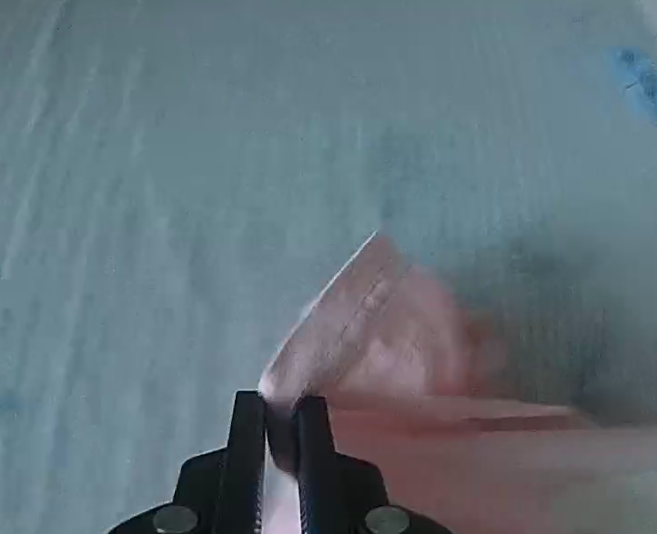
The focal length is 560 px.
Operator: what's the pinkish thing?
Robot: a piece of cloth
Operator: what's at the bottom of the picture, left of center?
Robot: it's one of the black jaws of the gripper.
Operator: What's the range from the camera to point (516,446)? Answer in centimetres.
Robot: 18.0
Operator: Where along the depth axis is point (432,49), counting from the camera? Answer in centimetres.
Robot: 26.4
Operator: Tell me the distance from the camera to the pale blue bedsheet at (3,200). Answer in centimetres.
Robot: 16.7
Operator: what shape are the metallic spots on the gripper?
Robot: they're round.
